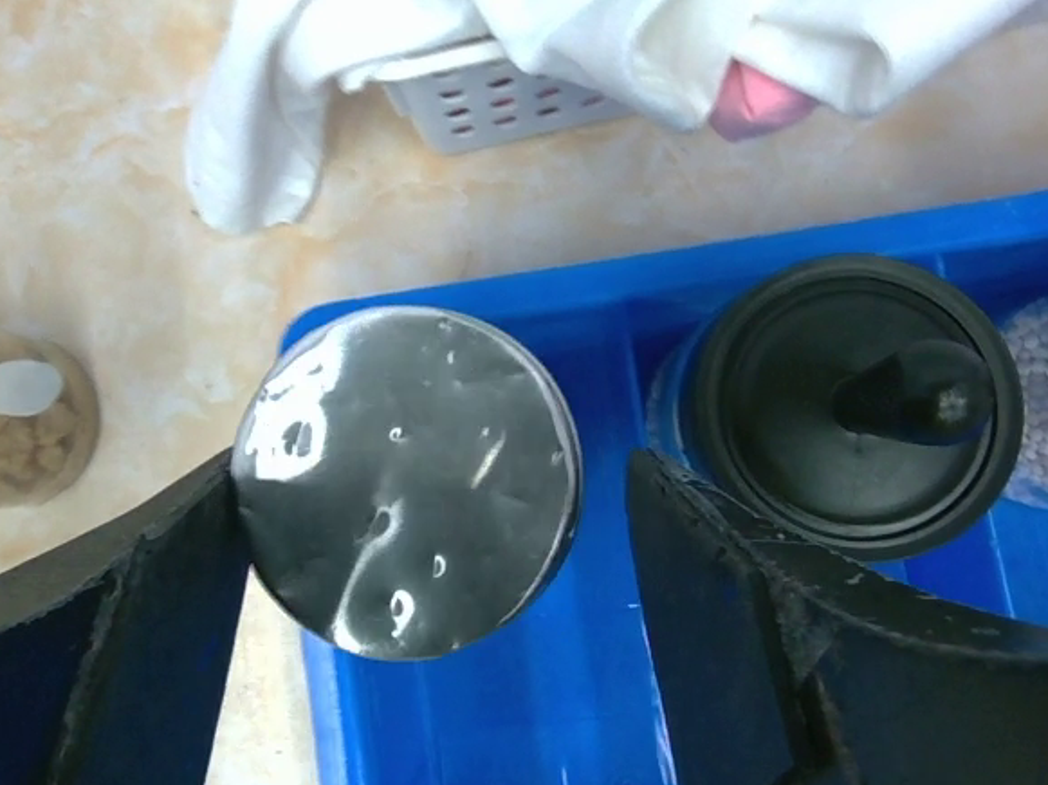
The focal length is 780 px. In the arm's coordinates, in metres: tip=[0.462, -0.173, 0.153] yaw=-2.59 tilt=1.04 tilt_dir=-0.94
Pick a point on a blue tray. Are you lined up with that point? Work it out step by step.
Blue tray: at (520, 719)
Spot straight below the gripper: (440, 469)
Error right in the image ≈ 0.009 m
Error up in the image ≈ -0.078 m
Image right, in the arm's axes = (cos(yaw), sin(yaw)) = (cos(-2.59), sin(-2.59)) = (-0.852, -0.524)
Image up, in the arm's axes = (-sin(yaw), cos(yaw)) = (0.524, -0.852)
Move = error right × image right + error up × image up = 0.009 × (-0.852, -0.524) + (-0.078) × (0.524, -0.852) = (-0.049, 0.062) m
Target = tip + move = (0.462, -0.173) + (-0.049, 0.062) = (0.413, -0.111) m
Length of the move = √((-0.049)² + 0.062²) = 0.079 m
Lined up (within 0.02 m)? 0.079 ≥ 0.02, so no
